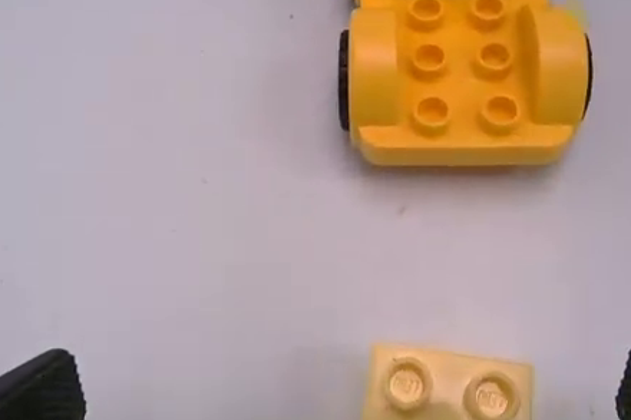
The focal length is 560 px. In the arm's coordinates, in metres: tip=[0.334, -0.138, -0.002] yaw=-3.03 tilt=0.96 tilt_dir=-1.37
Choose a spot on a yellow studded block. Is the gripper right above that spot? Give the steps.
Yellow studded block: pixel (446, 417)
Where the gripper would land: (362, 392)
Error right in the image ~ 0.017 m
Error up in the image ~ -0.005 m
Image right, in the arm's axes = (cos(yaw), sin(yaw)) = (cos(-3.03), sin(-3.03)) = (-0.994, -0.111)
Image up, in the arm's axes = (-sin(yaw), cos(yaw)) = (0.111, -0.994)
Move = error right * image right + error up * image up = 0.017 * (-0.994, -0.111) + (-0.005) * (0.111, -0.994) = (-0.017, 0.003) m
Target = tip + move = (0.334, -0.138) + (-0.017, 0.003) = (0.317, -0.135) m
Distance to move = sqrt((-0.017)**2 + 0.003**2) = 0.017 m
Lined up (within 0.02 m)? 0.017 < 0.02, so yes
